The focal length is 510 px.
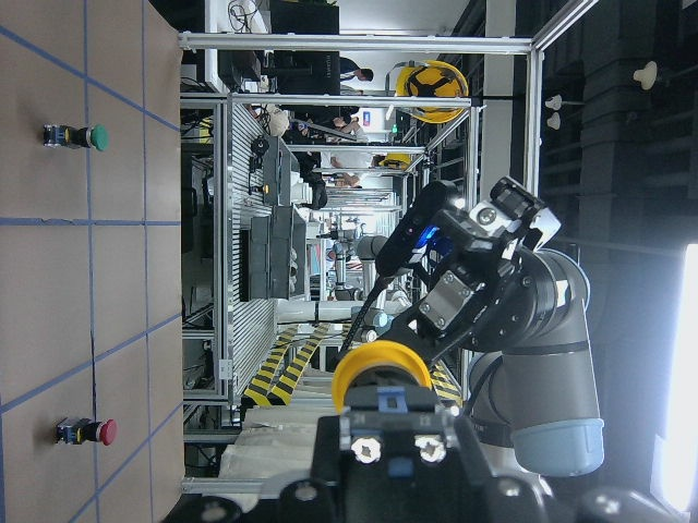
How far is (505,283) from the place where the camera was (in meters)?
0.292

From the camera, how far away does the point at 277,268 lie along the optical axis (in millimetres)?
2241

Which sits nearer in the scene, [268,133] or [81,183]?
[81,183]

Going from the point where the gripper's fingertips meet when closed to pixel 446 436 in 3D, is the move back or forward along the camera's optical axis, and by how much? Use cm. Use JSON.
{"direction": "back", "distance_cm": 3.9}

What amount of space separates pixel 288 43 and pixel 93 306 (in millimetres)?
836

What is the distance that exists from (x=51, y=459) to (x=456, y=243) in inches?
29.35

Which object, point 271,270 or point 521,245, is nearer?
point 521,245

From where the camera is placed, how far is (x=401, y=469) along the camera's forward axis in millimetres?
116

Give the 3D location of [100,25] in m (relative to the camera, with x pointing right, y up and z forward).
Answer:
(-0.437, 0.415, 0.878)

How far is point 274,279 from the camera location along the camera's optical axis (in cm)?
224.0

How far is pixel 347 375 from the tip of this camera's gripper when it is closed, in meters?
0.036

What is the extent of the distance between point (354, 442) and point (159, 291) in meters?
1.159

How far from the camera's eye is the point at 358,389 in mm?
152

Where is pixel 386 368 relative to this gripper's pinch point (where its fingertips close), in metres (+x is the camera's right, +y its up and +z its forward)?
(0.000, 0.019, 0.027)

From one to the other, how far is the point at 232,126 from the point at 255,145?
385 mm

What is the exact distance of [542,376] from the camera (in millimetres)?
420

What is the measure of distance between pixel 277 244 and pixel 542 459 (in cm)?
190.4

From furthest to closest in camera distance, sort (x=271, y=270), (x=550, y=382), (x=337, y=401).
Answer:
(x=271, y=270) > (x=550, y=382) > (x=337, y=401)

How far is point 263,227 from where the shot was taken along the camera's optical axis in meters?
2.225

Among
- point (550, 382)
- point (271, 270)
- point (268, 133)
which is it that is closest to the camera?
point (550, 382)

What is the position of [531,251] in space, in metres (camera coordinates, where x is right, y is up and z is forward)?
(0.103, 0.007, 0.290)

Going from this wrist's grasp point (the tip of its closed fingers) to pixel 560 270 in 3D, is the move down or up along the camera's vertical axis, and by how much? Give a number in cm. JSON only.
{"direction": "up", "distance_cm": 5.2}

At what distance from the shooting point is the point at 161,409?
4.002ft

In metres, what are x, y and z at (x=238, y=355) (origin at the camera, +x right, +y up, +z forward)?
(-0.477, -0.387, 2.120)

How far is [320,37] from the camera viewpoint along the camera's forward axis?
1.318 m

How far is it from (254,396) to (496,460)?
1.721m

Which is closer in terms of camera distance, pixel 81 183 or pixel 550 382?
pixel 550 382
